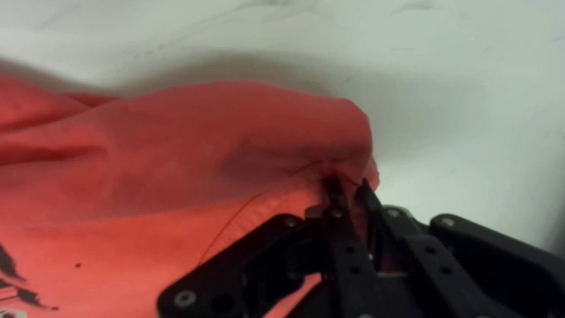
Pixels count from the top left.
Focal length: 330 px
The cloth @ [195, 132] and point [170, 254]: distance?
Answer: around 2.7 inches
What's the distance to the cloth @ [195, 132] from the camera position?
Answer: around 5.7 inches
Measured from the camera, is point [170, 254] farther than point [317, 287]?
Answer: yes
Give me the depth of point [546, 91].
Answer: around 7.1 inches
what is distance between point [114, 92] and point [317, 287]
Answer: around 5.0 inches
